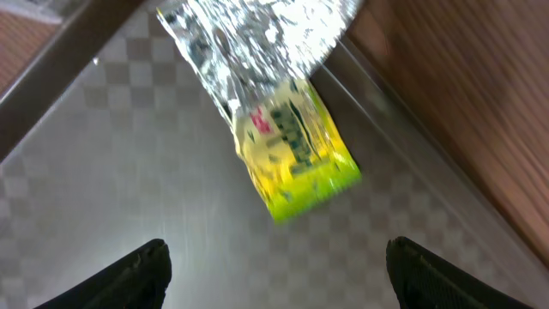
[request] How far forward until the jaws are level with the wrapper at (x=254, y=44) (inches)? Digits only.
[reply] 3.3
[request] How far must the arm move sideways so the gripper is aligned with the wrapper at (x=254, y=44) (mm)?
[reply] 11 left
